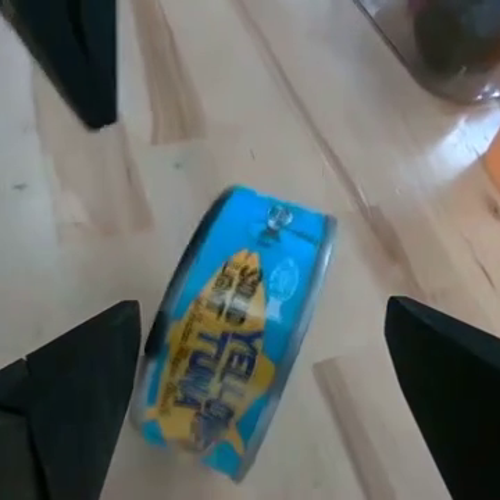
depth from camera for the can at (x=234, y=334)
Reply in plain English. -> It's about 0.103 metres away.
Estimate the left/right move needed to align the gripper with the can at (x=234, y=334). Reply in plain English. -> Should be 0.010 metres to the left.
